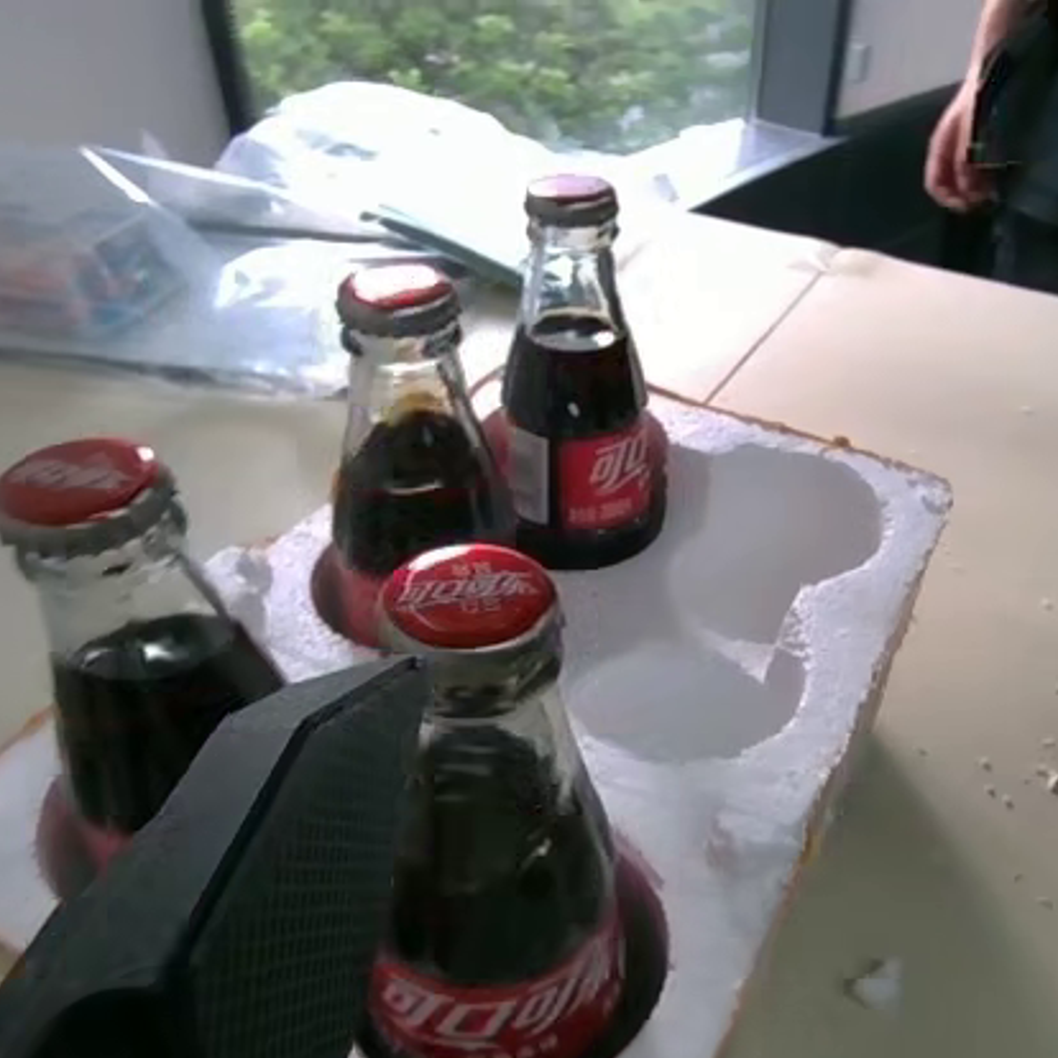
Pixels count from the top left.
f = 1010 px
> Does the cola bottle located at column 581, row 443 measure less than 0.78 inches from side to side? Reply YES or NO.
NO
